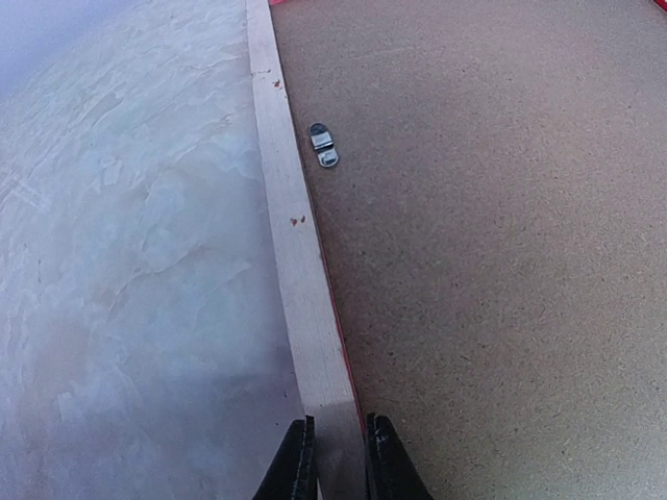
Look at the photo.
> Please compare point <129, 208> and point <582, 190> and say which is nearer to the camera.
point <582, 190>
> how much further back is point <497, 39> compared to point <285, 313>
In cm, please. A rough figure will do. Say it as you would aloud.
five centimetres
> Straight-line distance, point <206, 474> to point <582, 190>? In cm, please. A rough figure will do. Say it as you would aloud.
nineteen centimetres
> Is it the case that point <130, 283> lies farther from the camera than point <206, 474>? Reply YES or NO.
YES
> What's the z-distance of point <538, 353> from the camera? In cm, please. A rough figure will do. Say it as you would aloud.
eleven centimetres
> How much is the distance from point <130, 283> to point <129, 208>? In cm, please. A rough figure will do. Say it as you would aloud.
four centimetres
